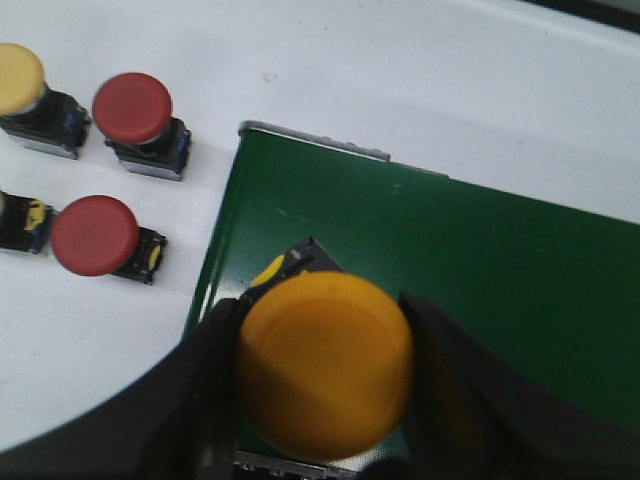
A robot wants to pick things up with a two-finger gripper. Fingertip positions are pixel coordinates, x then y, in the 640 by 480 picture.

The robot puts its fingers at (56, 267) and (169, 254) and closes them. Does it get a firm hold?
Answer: Yes

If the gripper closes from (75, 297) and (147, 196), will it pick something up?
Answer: Yes

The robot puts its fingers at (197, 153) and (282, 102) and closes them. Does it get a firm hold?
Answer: No

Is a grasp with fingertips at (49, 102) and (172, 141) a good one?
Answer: No

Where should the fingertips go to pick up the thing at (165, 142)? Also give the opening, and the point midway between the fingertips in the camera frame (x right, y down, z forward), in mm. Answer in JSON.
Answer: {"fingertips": [[93, 155], [195, 106]], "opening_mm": 61, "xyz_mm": [-96, -48, 271]}

